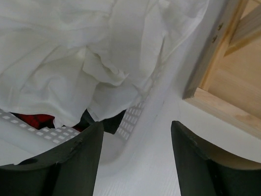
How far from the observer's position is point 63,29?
0.594 feet

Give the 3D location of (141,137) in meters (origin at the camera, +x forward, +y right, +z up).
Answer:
(0.213, 0.012, -0.044)

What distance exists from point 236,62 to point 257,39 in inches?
3.81

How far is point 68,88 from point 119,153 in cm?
8.9

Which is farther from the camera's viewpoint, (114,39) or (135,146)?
(135,146)

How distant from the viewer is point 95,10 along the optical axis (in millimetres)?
164

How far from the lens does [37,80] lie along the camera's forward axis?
0.187m

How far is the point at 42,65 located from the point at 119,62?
0.246ft

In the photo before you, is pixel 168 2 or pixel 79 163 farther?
pixel 168 2

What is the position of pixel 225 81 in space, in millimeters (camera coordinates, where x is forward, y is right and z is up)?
(323, 163, 29)

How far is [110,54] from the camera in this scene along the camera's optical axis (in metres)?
0.195

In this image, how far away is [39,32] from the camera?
176mm

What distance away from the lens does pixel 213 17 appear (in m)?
0.339

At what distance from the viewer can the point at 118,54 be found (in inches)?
7.69

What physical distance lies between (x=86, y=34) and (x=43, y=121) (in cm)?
11.3

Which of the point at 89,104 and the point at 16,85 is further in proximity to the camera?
the point at 89,104

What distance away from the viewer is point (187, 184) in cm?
9.9

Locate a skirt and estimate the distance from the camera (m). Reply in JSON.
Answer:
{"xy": [79, 43], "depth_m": 0.181}
